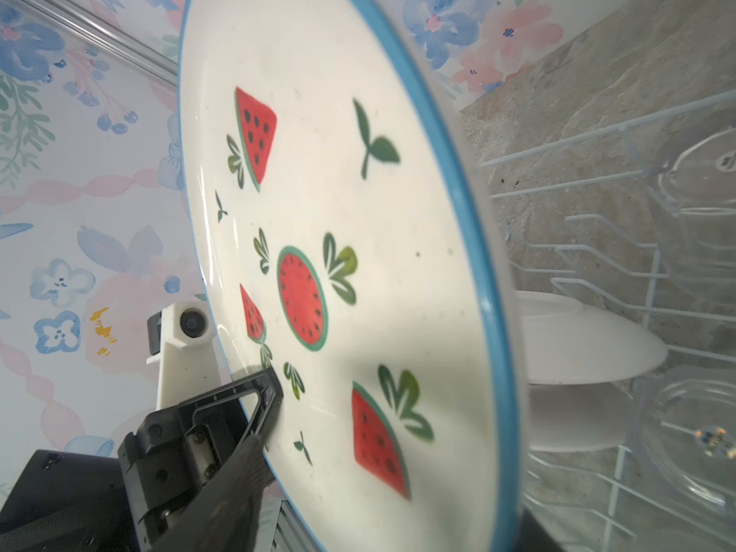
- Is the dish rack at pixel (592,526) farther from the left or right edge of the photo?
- left
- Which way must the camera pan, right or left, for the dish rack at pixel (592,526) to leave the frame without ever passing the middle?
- left
